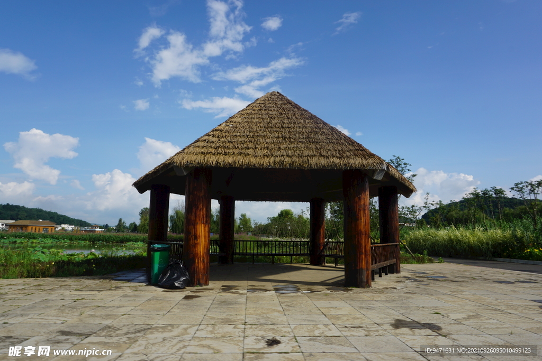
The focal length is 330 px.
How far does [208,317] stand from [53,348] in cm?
207

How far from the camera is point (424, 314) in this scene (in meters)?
5.41

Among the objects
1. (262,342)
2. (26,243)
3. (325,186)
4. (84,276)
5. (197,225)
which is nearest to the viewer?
(262,342)

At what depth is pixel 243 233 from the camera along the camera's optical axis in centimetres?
3794

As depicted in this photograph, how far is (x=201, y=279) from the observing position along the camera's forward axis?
797cm

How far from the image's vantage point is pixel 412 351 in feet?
12.2

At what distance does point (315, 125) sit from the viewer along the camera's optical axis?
8961mm

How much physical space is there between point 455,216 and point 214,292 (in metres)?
45.1

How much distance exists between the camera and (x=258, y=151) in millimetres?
7719

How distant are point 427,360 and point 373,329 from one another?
1.17 metres

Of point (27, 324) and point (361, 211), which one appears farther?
point (361, 211)

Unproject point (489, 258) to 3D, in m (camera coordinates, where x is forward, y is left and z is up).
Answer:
(17.84, -11.92, -4.28)

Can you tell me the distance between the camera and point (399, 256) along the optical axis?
11156 millimetres

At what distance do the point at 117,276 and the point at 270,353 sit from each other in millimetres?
7588

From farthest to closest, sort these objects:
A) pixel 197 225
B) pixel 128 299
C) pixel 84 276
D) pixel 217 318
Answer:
pixel 84 276
pixel 197 225
pixel 128 299
pixel 217 318

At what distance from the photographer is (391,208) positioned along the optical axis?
1100cm

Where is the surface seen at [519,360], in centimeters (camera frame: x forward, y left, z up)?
(343, -261, -189)

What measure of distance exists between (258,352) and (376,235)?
15.4 metres

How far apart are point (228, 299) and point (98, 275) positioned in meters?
5.68

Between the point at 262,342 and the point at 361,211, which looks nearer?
the point at 262,342

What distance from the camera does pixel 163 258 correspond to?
8398 millimetres

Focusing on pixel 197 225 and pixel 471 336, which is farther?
pixel 197 225

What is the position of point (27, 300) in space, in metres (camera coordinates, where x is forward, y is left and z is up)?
(6.23, 4.63, -2.29)
